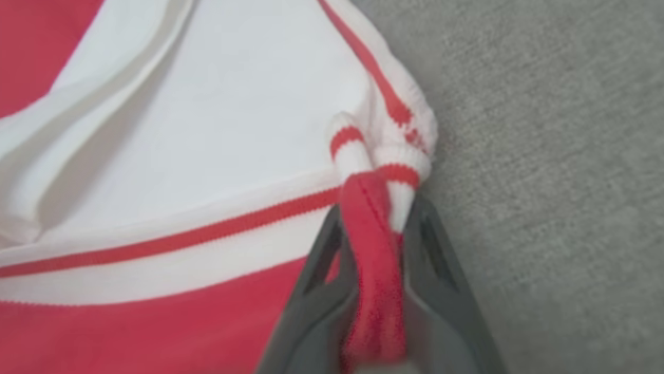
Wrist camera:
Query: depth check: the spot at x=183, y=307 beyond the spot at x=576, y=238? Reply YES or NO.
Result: YES
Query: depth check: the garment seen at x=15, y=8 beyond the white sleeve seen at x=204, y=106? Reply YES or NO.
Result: YES
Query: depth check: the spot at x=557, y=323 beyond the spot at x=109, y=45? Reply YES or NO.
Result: NO
